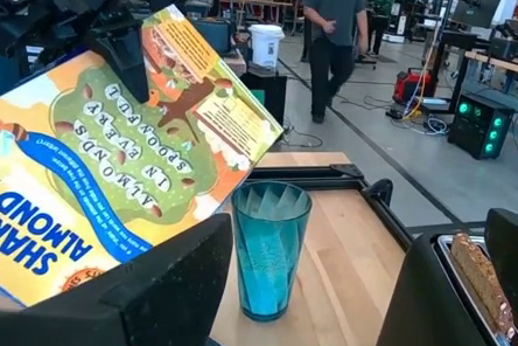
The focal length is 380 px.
the tilted box at (x=96, y=149) L/R of the fingertips: Left.
sensor-to-tilted box at (x=96, y=149) distance: 33.7 cm.
